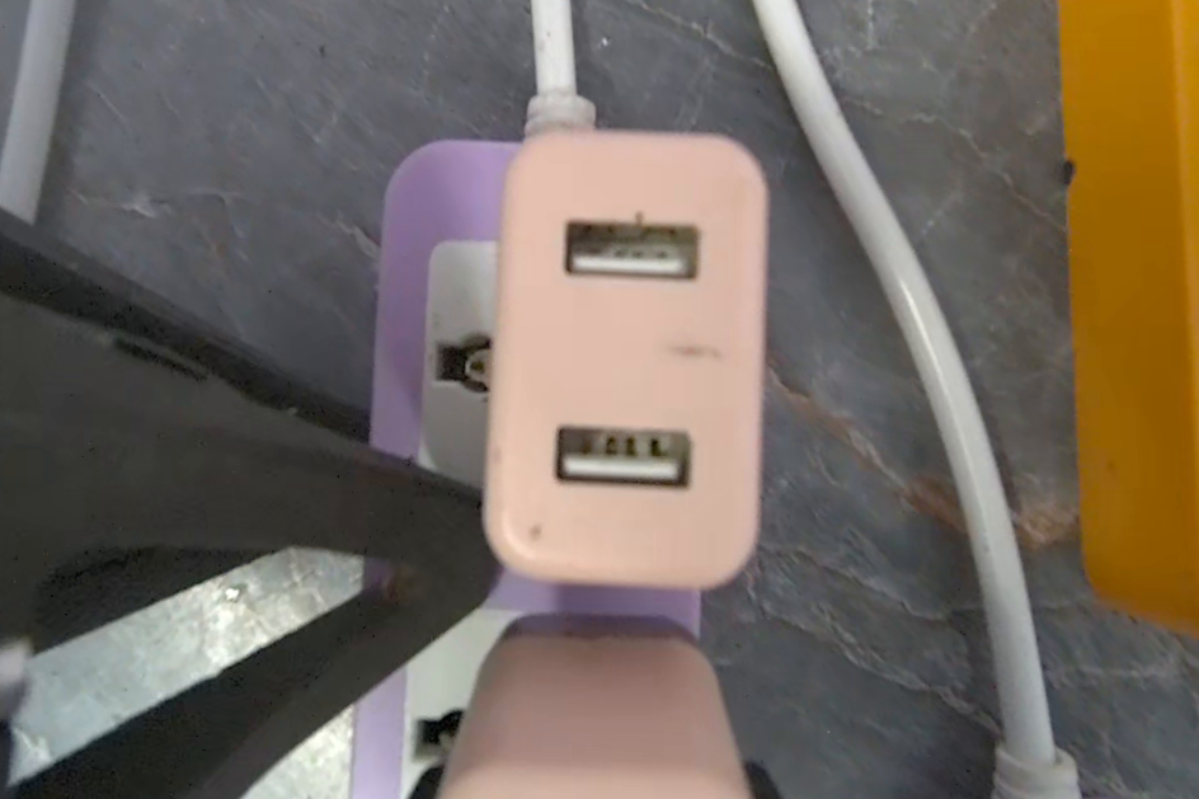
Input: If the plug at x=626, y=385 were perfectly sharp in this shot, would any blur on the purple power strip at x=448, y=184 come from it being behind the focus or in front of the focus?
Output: behind the focus
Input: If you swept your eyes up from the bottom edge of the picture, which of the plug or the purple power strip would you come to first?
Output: the plug
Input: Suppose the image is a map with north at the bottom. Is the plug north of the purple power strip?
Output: yes
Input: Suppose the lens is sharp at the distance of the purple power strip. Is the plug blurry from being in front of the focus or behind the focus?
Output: in front of the focus
